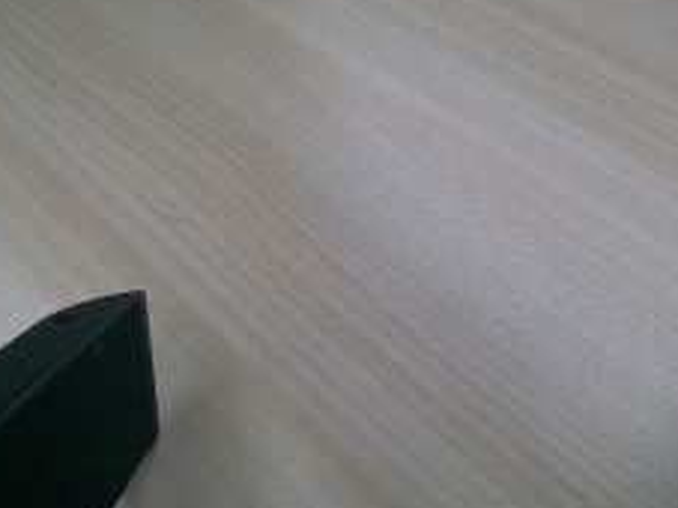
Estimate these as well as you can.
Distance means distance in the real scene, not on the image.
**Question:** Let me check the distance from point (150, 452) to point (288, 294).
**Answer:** 1.3 inches

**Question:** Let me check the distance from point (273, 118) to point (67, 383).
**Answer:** 2.9 inches

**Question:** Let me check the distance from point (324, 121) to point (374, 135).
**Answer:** 0.4 inches

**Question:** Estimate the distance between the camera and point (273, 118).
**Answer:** 5.0 inches

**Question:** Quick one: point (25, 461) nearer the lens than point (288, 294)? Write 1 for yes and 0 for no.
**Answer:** 1

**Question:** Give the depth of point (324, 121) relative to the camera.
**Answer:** 5.0 inches

